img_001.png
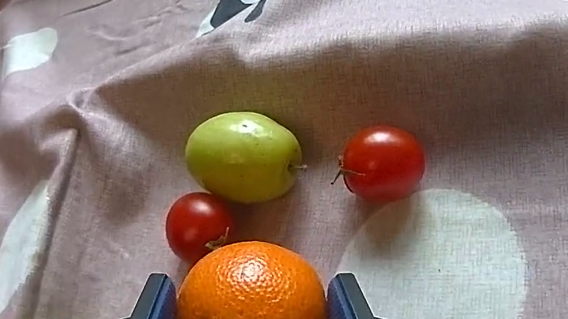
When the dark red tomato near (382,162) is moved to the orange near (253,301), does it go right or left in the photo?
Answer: left
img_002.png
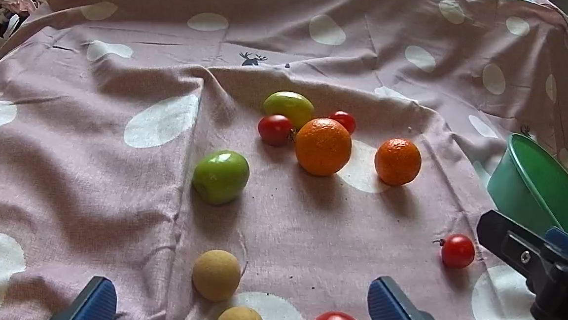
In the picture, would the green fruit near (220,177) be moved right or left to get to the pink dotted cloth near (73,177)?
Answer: left
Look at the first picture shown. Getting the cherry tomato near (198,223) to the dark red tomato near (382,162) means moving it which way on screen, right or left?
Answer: right
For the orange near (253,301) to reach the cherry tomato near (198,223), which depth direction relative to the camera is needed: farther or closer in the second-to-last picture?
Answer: farther
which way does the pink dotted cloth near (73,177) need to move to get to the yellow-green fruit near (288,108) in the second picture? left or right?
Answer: right
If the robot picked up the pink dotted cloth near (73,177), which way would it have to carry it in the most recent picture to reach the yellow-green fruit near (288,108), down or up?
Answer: up
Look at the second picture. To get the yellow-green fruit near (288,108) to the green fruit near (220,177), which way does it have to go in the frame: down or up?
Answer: down
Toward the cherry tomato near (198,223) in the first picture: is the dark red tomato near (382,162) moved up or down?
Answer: down
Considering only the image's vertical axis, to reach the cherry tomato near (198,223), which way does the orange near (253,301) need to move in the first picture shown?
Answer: up
